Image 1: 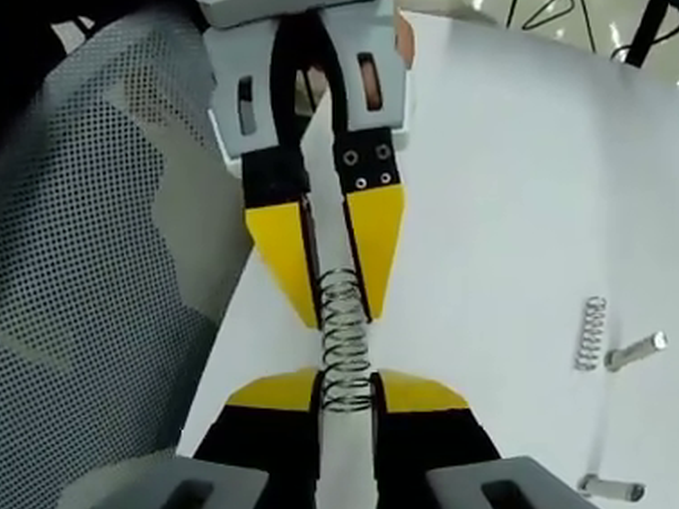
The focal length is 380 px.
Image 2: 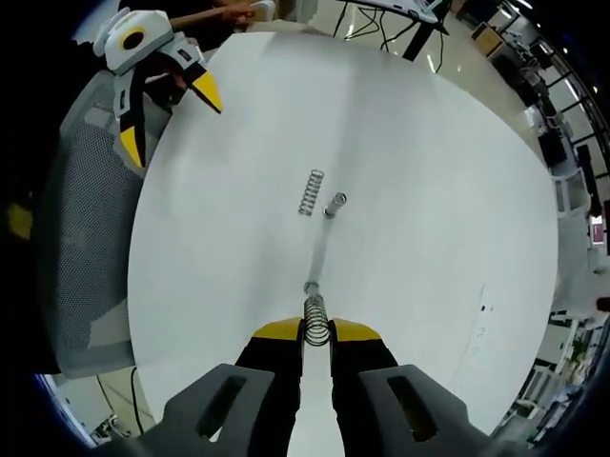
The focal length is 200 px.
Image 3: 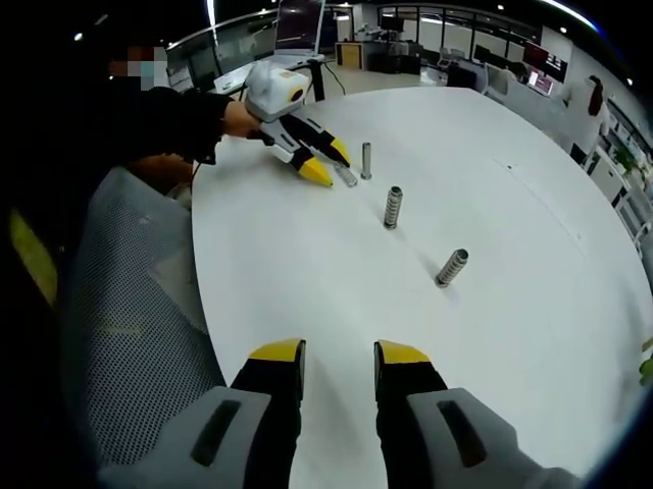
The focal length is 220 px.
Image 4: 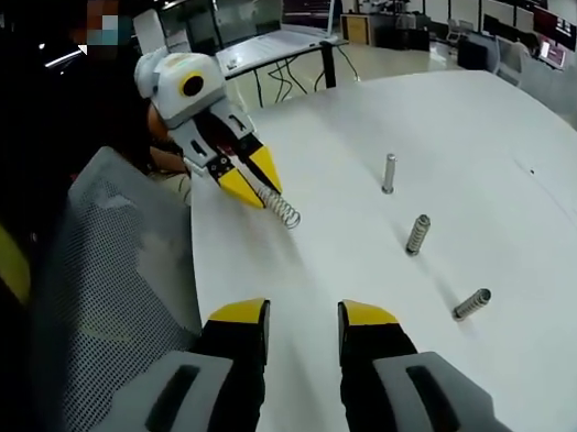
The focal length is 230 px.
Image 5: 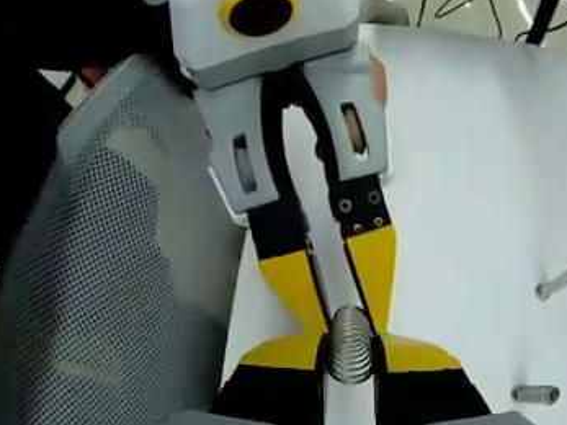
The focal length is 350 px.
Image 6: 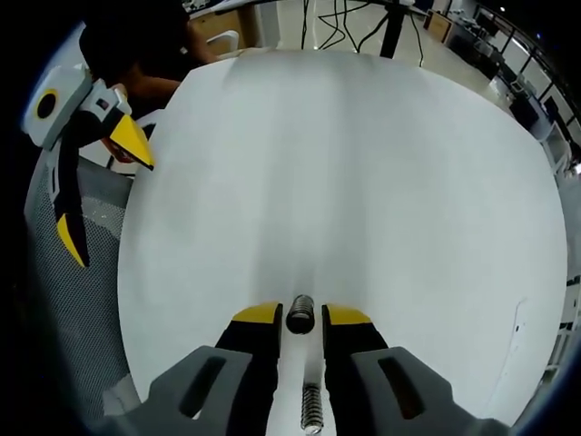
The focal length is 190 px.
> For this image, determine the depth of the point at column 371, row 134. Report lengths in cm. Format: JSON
{"estimate_cm": 18.3}
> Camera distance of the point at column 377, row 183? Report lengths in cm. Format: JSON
{"estimate_cm": 16.8}
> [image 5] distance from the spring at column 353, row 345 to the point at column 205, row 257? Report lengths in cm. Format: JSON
{"estimate_cm": 21.5}
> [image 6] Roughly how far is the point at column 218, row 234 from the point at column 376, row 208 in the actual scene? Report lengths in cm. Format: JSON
{"estimate_cm": 14.4}
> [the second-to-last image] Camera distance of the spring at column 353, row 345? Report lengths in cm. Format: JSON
{"estimate_cm": 11.9}
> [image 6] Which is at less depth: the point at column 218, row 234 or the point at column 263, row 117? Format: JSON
{"estimate": "point at column 218, row 234"}
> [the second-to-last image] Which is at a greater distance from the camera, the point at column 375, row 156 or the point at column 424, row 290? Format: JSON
{"estimate": "point at column 424, row 290"}
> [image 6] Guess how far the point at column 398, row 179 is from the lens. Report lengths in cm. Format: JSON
{"estimate_cm": 16.8}
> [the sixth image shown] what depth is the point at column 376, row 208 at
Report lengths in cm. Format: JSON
{"estimate_cm": 16.2}
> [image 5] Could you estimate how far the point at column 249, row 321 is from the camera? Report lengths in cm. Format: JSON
{"estimate_cm": 28.3}
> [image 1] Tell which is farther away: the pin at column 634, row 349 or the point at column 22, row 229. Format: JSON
{"estimate": "pin at column 634, row 349"}
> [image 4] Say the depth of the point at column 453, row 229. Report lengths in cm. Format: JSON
{"estimate_cm": 23.5}
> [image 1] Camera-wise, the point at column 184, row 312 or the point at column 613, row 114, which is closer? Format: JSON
{"estimate": "point at column 184, row 312"}
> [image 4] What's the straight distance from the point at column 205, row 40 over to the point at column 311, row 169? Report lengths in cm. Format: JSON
{"estimate_cm": 587.7}
